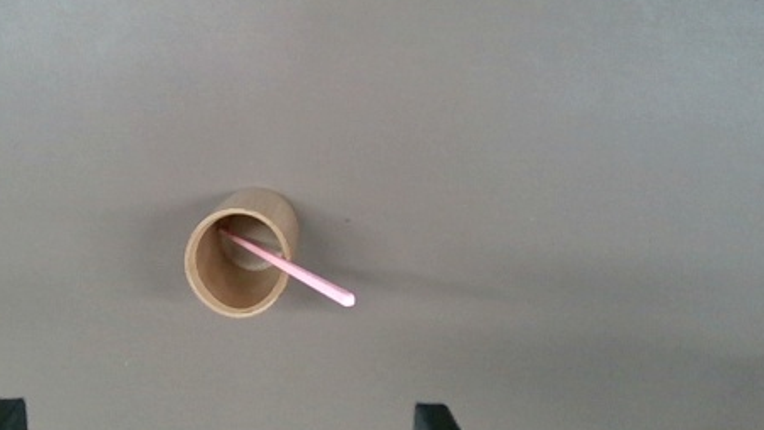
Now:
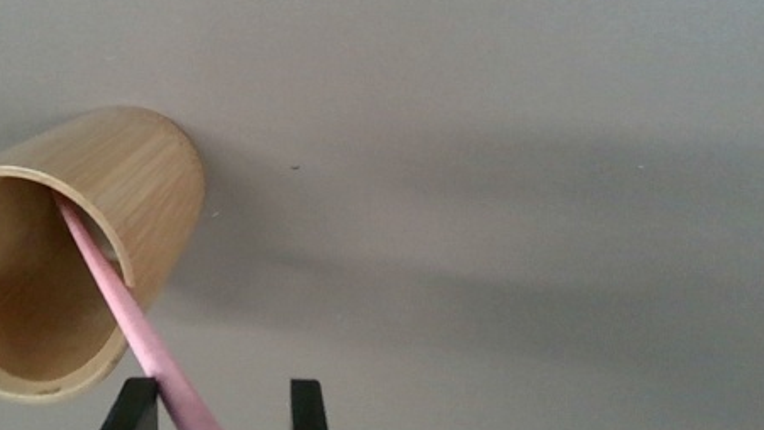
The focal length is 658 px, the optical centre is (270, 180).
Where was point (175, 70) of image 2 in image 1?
[286, 169]
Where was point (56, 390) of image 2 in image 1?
[249, 312]
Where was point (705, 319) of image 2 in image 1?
[576, 305]
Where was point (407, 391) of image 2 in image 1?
[412, 351]
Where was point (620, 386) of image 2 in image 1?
[533, 347]
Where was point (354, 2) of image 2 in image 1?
[379, 135]
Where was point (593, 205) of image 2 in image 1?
[508, 241]
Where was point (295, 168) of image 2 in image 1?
[348, 221]
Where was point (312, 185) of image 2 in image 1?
[357, 230]
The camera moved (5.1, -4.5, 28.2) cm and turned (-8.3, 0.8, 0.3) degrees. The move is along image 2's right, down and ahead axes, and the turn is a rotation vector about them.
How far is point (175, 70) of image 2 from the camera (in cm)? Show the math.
Match in image 1: (286, 169)
Lens distortion: small
Without the rotation = (286, 169) rotated by (8.3, -0.8, -0.3) degrees = (277, 73)
Shift in x = 277 − 175 = 102 px
Pixels from centre = 277 − 270 = 7 px
Depth = (focal length × move right − pixels from centre × move ahead) / shift = (658 × 5.1 − 7 × 28.2) / 102 = (3355.8 − 197.4) / 102 = 3158.4 / 102 = 31.0 cm
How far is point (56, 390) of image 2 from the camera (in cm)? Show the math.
Match in image 1: (249, 312)
Lens distortion: small
Without the rotation = (249, 312) rotated by (8.3, -0.8, -0.3) degrees = (241, 215)
Shift in x = 241 − 56 = 185 px
Pixels from centre = 241 − 270 = -29 px
Depth = (focal length × move right − pixels from centre × move ahead) / shift = (658 × 5.1 − (-29) × 28.2) / 185 = (3355.8 − (-817.8)) / 185 = 4173.6 / 185 = 22.6 cm
